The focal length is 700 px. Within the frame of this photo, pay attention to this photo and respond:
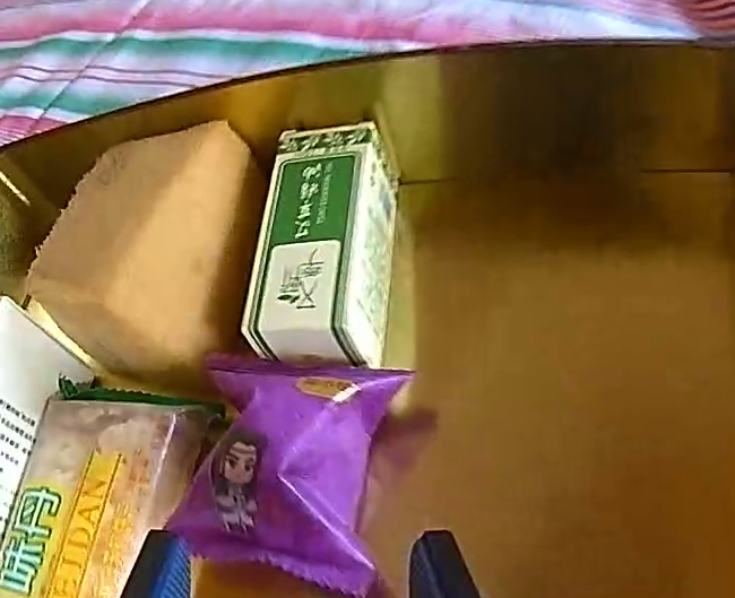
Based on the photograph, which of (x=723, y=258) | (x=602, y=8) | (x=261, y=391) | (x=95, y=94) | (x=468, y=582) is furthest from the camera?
(x=95, y=94)

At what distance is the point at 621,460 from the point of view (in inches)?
6.46

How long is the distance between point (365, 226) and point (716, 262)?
0.103 meters

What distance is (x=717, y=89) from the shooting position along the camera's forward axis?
0.169m

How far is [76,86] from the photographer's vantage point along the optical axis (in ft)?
1.110

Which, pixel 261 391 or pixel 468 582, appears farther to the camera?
pixel 261 391

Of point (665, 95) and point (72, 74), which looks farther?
point (72, 74)

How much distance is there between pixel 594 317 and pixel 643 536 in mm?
62

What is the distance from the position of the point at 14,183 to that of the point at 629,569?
24.8cm

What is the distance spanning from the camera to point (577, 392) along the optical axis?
177 millimetres

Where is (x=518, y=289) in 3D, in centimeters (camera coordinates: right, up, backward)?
(4.4, 0.3, -19.8)

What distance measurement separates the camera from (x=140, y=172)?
0.205m

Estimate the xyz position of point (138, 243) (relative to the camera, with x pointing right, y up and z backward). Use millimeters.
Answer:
(-61, 16, -180)

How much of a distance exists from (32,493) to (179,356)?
6.0 cm

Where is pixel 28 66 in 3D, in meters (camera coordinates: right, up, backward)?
(-0.204, 0.149, -0.375)

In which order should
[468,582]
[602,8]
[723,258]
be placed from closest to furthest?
[468,582]
[723,258]
[602,8]

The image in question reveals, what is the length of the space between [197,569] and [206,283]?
82 millimetres

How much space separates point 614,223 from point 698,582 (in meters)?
0.106

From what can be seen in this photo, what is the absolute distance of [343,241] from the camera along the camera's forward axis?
0.186 metres

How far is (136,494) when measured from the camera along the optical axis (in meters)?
0.172

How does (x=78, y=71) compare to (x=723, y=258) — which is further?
(x=78, y=71)

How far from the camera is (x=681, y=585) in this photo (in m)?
0.143

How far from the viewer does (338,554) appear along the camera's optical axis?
5.77 inches
